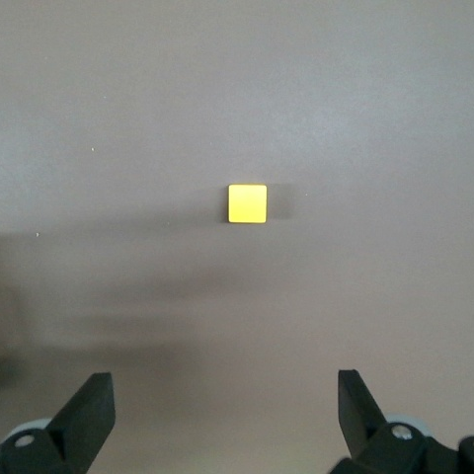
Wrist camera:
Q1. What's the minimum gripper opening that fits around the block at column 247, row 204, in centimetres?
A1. 5 centimetres

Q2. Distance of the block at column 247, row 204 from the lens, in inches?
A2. 20 inches

